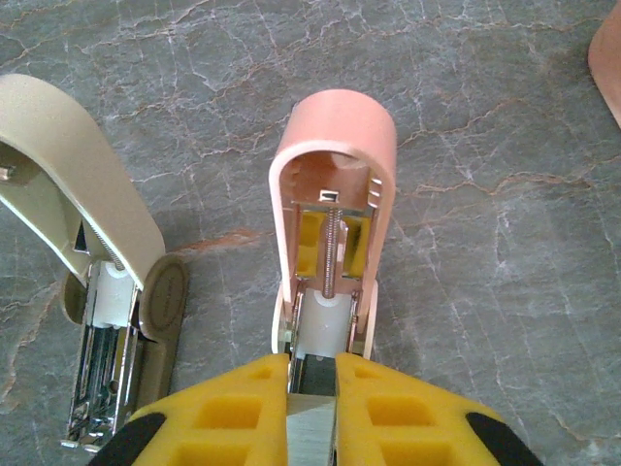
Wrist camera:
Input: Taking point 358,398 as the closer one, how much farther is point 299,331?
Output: about 36 millimeters
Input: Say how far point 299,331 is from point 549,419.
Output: about 82 millimeters
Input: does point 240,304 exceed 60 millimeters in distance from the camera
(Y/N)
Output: Y
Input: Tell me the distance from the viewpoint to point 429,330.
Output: about 121 millimeters
